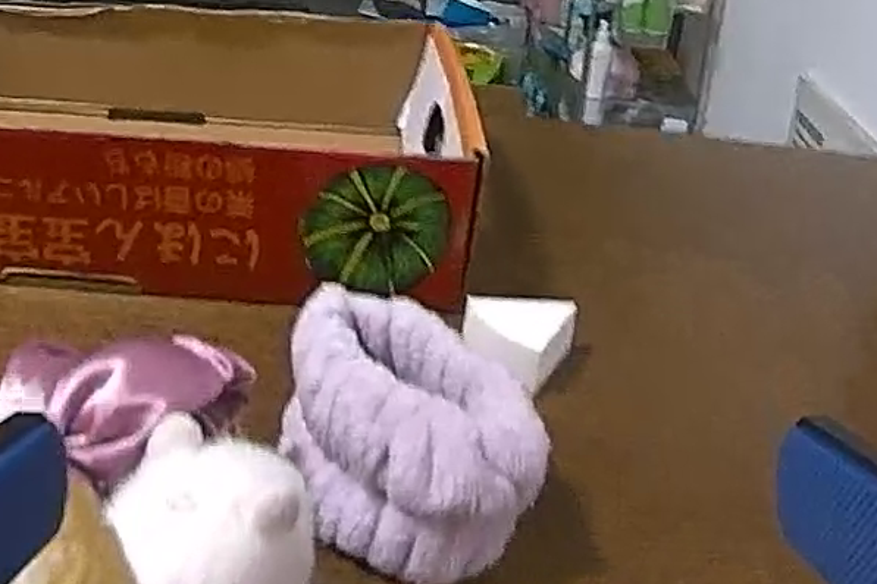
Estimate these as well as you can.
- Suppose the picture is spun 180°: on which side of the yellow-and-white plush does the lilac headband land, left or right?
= left
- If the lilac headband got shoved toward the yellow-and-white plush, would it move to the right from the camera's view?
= no
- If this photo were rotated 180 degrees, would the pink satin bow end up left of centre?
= no
